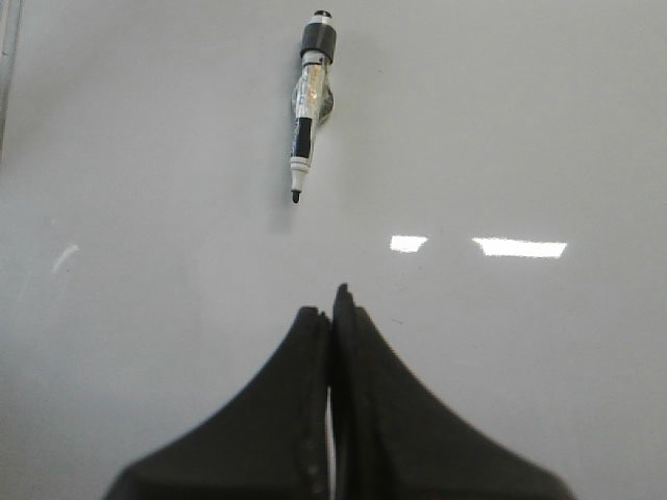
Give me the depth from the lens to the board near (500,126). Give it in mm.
370
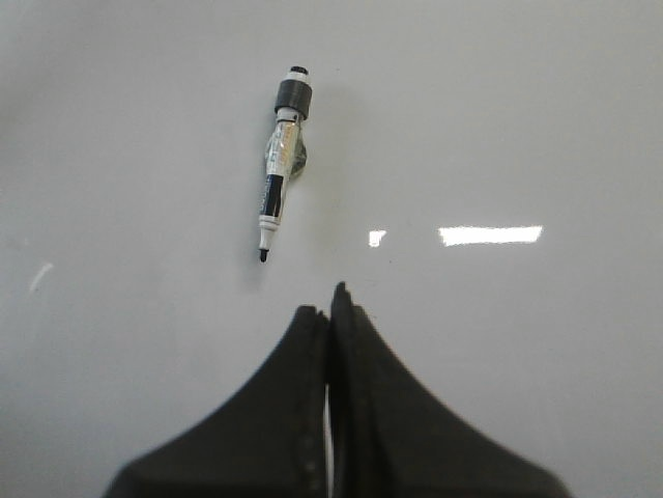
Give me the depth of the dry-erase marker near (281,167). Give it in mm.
345
